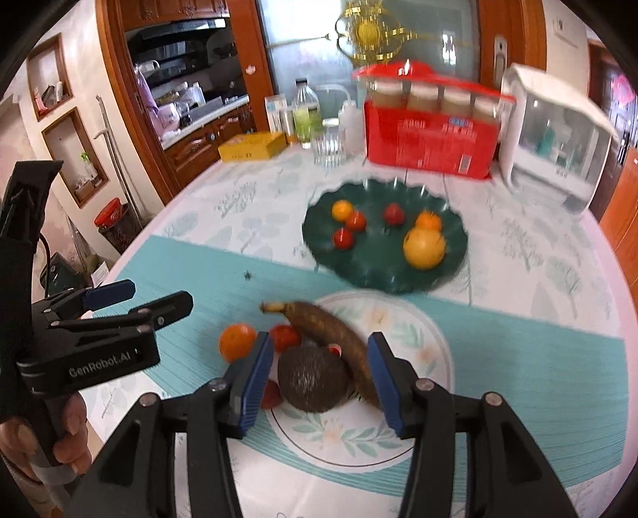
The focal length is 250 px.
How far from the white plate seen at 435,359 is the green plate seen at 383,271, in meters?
around 0.127 m
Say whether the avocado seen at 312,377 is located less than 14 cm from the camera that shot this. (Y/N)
N
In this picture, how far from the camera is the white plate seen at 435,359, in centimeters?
around 22.9 cm
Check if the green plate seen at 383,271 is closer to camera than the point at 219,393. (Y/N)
N
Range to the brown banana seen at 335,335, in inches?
around 9.0 in
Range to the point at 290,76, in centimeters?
around 55.1 cm
